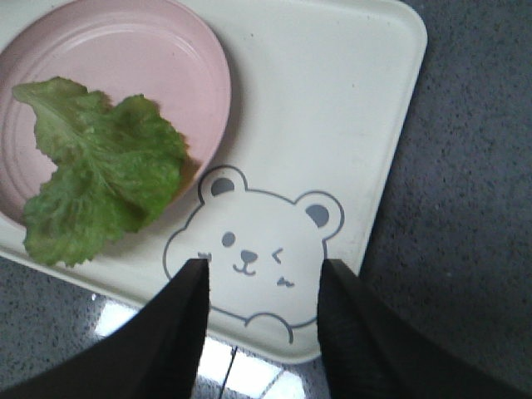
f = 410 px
To center on the leaf @ [100, 175], the arm must translate left.
Along where the gripper points, the separation between its tips and the leaf @ [100, 175] is 6.2 in.
